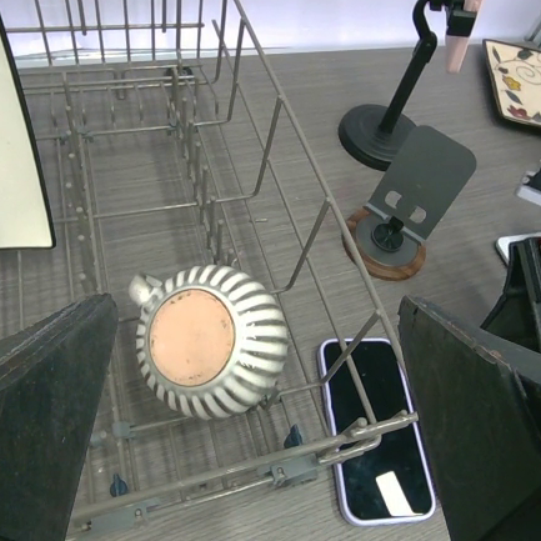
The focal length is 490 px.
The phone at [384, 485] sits 0.30 m from the gripper's fingertips.
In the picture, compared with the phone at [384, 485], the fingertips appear higher.
